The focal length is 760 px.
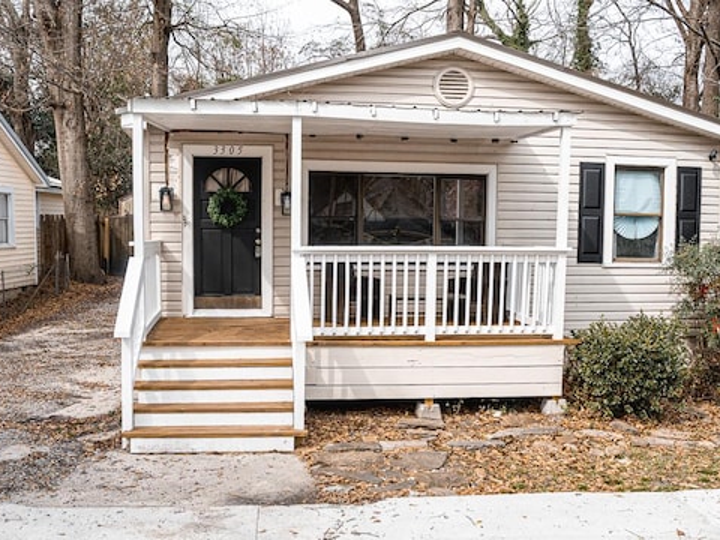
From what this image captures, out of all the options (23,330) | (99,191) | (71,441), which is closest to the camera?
(71,441)

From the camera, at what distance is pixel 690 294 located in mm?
8781

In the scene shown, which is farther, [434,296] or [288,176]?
[288,176]

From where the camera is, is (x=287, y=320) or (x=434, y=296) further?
(x=287, y=320)

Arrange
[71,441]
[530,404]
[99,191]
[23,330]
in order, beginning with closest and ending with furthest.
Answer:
[71,441] → [530,404] → [23,330] → [99,191]

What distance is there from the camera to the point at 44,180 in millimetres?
17780

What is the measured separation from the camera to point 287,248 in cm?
865

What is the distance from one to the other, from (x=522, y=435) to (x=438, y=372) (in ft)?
3.33

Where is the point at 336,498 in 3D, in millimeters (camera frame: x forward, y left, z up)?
(5090, 156, -1535)

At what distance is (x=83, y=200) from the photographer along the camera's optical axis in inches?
692

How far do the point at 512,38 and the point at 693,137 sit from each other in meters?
11.1

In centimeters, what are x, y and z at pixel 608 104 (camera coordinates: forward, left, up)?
(883, -289, 193)

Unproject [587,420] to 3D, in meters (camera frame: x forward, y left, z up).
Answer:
(7.28, -2.18, -1.45)

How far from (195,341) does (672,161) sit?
19.4 ft

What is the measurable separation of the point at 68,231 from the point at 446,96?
12.3 meters

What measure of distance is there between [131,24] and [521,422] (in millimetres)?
11738

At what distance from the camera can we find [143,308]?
6.91 meters

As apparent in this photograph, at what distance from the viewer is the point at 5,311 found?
1438cm

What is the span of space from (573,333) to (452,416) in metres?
1.79

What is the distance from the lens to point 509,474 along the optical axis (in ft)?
18.6

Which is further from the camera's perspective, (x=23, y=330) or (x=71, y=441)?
(x=23, y=330)

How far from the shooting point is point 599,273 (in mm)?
8987

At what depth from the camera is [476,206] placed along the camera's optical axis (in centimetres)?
902
